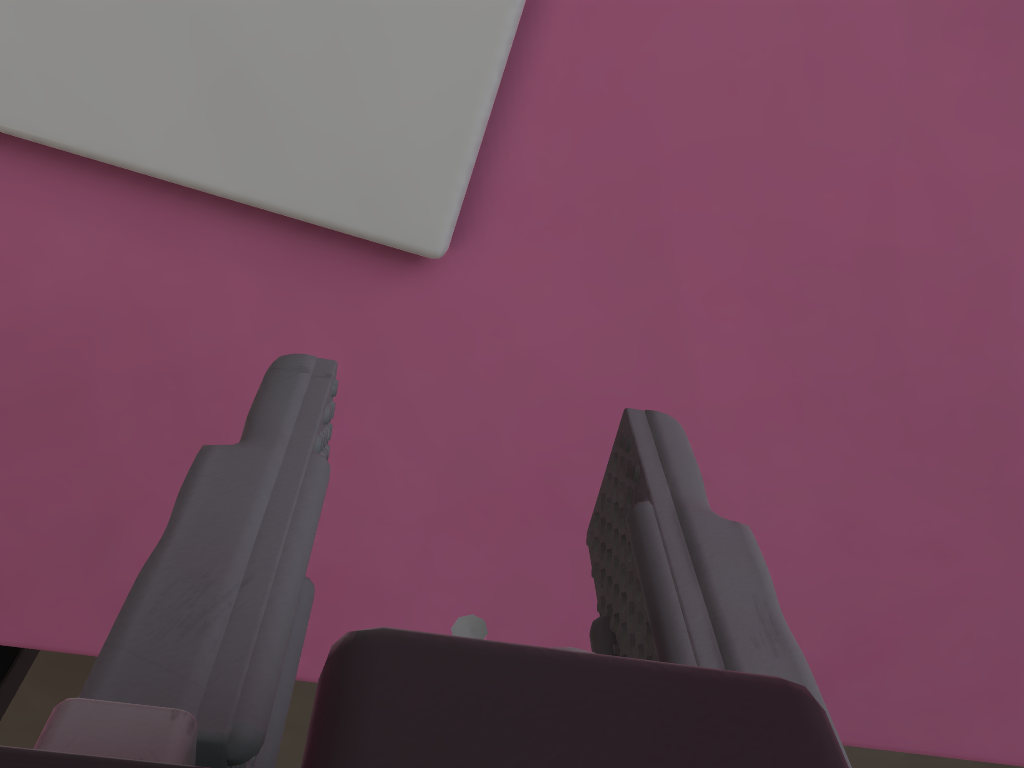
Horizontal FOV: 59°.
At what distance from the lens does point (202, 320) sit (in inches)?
10.21

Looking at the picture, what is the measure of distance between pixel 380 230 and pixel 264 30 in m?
0.055

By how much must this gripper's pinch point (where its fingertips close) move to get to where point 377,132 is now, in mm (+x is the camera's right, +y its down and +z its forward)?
(-26, -74, 69)

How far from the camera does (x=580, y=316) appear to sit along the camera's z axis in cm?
26.2

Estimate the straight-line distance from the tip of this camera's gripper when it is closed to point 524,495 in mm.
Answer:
138

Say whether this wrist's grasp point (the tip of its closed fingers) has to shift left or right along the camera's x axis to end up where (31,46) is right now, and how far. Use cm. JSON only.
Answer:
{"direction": "left", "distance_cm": 10.6}

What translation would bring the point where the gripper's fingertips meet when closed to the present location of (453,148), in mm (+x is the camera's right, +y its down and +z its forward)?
(-7, -71, 72)

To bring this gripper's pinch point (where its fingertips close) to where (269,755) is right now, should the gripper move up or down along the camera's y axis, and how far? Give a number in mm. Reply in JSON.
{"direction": "down", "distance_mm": 32}

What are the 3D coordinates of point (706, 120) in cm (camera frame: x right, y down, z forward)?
(5.0, -6.8, 23.6)

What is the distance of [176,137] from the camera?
0.226 metres

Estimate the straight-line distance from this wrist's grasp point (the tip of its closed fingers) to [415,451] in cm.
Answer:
12.8

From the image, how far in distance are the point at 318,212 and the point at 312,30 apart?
4.5cm

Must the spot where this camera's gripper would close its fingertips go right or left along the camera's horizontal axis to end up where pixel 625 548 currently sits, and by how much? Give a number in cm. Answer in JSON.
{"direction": "right", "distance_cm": 2.4}

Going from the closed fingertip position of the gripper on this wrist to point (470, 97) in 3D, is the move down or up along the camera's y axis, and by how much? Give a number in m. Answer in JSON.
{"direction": "up", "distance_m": 0.082}

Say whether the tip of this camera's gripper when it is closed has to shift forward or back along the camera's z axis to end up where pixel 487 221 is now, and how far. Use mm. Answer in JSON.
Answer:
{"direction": "forward", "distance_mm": 90}

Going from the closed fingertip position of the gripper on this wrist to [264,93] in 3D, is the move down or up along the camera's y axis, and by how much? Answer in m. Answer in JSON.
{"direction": "up", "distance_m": 0.082}

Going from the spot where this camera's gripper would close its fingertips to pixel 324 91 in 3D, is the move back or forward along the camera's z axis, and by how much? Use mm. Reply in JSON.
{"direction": "forward", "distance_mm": 64}

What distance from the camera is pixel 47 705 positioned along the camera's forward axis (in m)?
1.369

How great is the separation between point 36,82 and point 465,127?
103mm

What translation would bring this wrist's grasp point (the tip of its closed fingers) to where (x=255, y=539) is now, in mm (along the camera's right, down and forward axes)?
(-23, 6, -51)
